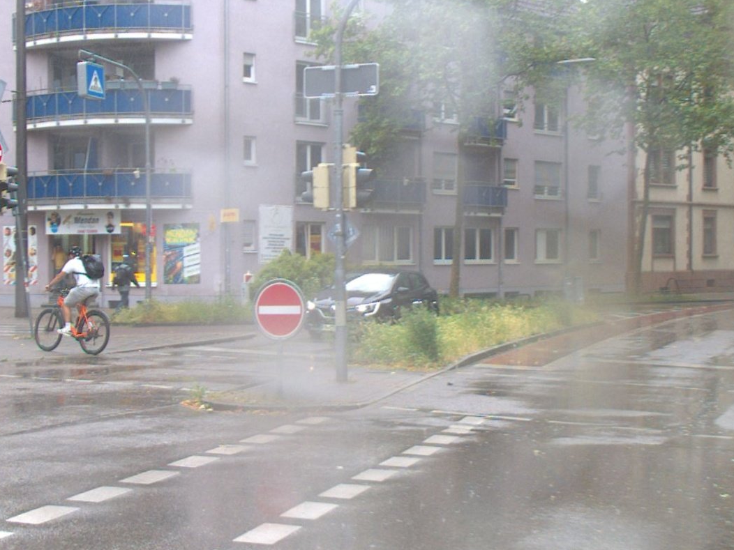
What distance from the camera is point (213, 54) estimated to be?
38.0 metres

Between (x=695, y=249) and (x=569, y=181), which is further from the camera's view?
(x=695, y=249)

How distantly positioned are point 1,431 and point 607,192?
4485cm

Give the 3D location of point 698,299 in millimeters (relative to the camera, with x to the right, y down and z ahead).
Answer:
(14776, 1026, 50490)

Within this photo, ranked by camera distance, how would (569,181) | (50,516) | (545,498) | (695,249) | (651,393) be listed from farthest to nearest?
(695,249) → (569,181) → (651,393) → (545,498) → (50,516)

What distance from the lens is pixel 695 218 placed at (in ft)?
190

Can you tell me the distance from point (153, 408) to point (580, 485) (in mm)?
5936

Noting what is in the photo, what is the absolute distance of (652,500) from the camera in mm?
7886

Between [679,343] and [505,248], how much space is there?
25.5 m

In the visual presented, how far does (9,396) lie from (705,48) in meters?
32.4

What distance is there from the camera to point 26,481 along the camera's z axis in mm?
8210

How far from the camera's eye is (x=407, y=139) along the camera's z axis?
37.3 m

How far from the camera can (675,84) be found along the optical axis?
152ft

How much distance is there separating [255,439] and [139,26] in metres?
27.9

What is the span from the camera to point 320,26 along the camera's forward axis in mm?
36308

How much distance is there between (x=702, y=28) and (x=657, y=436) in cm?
3667

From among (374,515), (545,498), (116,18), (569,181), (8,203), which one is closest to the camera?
(545,498)

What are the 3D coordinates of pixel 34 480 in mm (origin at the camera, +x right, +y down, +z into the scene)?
(-2429, 1434, 8230)

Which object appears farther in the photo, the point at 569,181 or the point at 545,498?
the point at 569,181

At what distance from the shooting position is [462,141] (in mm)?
39096

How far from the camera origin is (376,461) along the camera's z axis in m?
12.9

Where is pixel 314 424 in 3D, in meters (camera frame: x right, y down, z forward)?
(-0.60, 1.62, 12.84)

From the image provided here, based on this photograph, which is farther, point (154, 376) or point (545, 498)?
point (154, 376)
